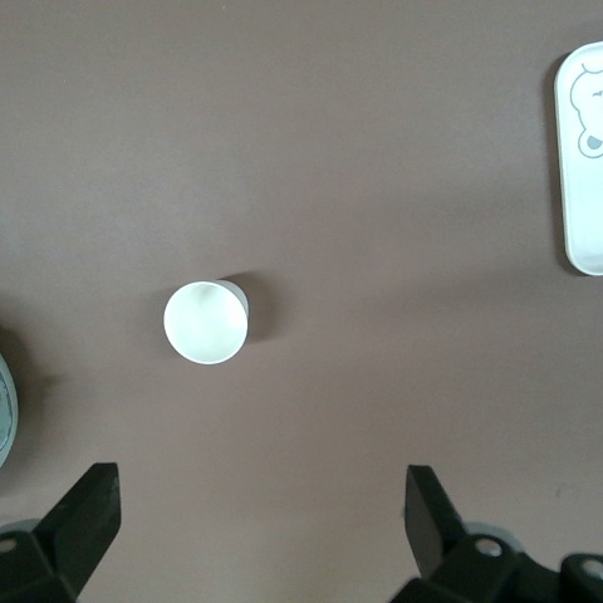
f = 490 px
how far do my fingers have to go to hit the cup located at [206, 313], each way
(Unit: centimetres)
left: 6.9 / up: 3.2 / forward: 28.4
